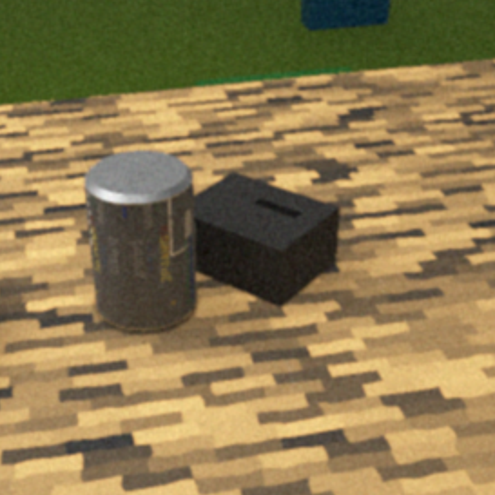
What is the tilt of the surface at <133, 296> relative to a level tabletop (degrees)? Approx. 90 degrees.
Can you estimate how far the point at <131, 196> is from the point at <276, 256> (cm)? Approx. 12.2 centimeters.
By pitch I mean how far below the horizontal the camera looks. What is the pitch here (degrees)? Approx. 32 degrees.
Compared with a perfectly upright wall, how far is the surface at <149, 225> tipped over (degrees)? Approx. 0 degrees.
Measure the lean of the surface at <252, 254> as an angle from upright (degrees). Approx. 0 degrees.
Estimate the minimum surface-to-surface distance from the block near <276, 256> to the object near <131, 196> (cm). Approx. 2.0 centimeters.
